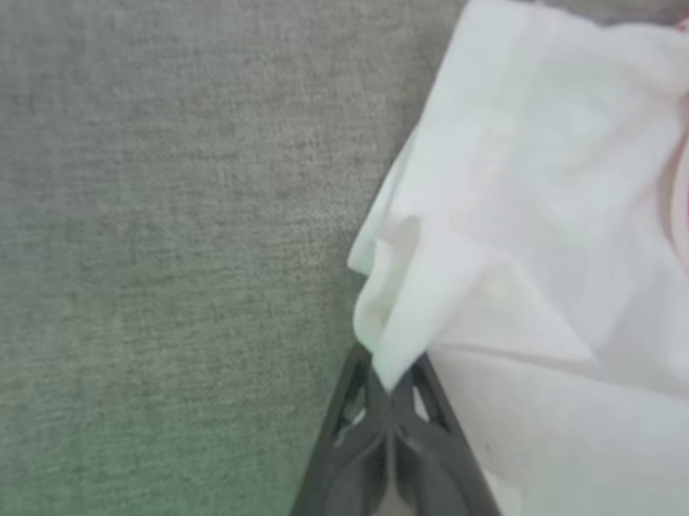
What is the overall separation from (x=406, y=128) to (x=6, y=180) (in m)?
0.075

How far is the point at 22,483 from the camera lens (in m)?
0.091

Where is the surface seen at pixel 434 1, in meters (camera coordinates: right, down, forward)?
(0.019, -0.055, 0.111)

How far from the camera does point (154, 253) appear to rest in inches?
3.85

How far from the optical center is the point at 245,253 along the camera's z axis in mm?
100

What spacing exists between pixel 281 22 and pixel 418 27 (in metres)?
0.028

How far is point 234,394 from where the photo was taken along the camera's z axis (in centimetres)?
9.6

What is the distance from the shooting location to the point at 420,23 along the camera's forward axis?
11.0 centimetres

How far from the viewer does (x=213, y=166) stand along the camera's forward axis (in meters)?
0.101

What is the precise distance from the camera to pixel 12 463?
91mm

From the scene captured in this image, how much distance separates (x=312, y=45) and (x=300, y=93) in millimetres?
11

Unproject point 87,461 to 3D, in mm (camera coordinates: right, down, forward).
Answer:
(-45, 36, 93)

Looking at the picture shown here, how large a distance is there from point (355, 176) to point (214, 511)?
0.068m

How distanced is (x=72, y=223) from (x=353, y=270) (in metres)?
0.052

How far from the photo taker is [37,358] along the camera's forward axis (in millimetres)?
94

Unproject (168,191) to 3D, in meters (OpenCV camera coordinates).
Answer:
(-0.033, -0.012, 0.099)

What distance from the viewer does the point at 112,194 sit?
0.098 meters
